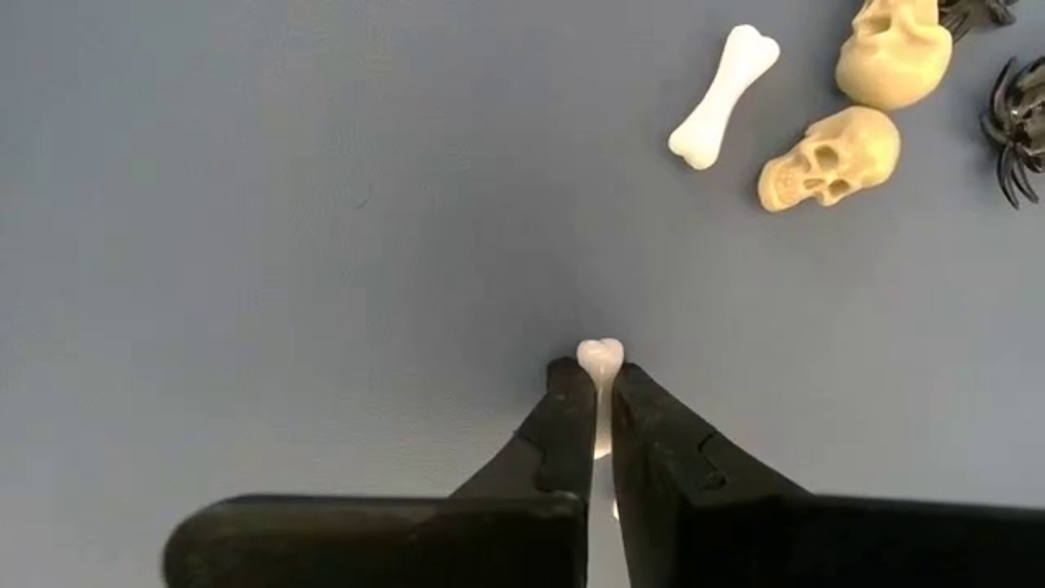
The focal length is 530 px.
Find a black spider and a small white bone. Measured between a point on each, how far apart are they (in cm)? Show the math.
Black spider: at (1021, 118), depth ~ 10.5 cm
Small white bone: at (600, 360), depth ~ 10.3 cm
Difference across the image ~ 9.8 cm
Depth difference = 10.5 - 10.3 = 0.2 cm
Straight-line distance = sqrt(difference across the image**2 + depth difference**2) = sqrt(9.8**2 + 0.2**2) = 9.8 cm
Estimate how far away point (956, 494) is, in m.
0.14
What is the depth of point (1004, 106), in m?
0.10
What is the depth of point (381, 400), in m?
0.10
